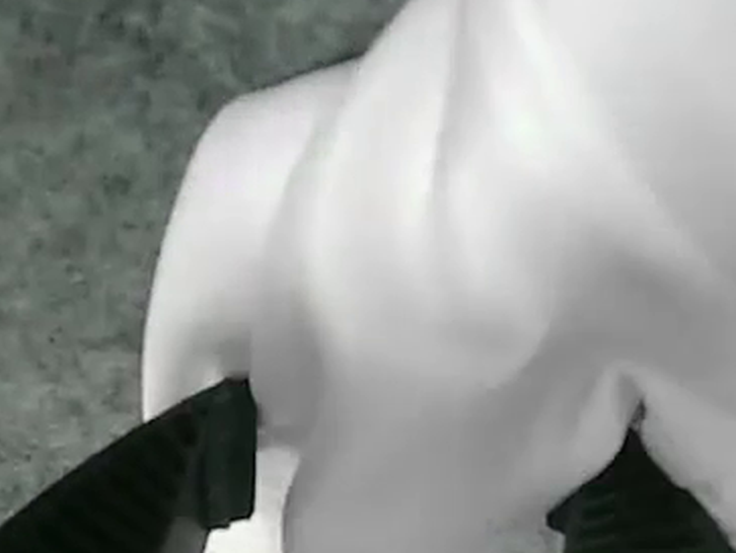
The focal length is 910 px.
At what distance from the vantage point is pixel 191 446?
0.353 feet

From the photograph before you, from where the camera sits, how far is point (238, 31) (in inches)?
3.70

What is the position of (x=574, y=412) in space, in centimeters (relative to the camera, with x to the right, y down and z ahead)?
(2.1, 1.4, 9.5)

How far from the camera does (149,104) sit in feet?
0.32

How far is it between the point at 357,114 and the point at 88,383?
0.06m

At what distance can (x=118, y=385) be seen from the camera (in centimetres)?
12.0

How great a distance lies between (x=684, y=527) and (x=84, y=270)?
74mm

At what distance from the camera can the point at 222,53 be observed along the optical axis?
0.10 metres

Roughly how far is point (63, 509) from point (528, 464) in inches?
2.00

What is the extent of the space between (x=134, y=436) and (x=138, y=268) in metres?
0.02

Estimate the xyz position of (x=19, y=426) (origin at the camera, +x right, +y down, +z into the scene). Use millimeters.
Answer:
(-48, 21, 124)

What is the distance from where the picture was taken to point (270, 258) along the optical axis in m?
0.10

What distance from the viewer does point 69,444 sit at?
0.411 feet

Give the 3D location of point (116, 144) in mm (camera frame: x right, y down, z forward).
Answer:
(-28, -15, 101)

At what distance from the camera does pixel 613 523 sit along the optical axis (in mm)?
100

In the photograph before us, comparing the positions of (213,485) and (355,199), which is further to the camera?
(213,485)

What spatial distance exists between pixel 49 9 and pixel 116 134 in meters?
0.01

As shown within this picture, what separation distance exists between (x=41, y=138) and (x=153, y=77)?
15 mm

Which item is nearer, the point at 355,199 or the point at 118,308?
the point at 355,199

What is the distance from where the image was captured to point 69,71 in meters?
0.10
